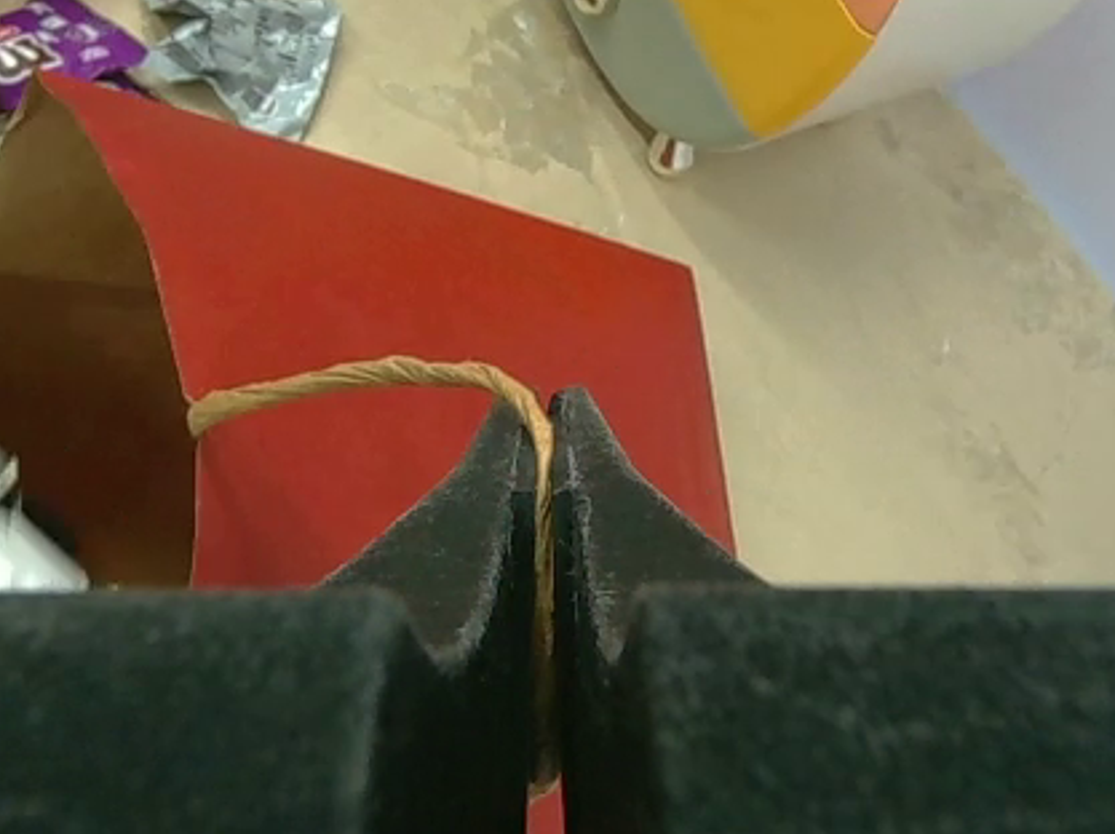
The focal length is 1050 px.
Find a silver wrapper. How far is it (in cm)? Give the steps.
Pixel: (258, 46)
Endpoints: (150, 49), (329, 67)
Span in pixels = sqrt((329 - 150)**2 + (67 - 49)**2) = 180 px
Physical span ~ 8.1 cm
Distance = focal length * physical span / span in pixels = 1050 * 8.1 / 180 = 47.2 cm
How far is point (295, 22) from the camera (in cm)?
49.5
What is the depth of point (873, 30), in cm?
40.5
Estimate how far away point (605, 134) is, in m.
0.564
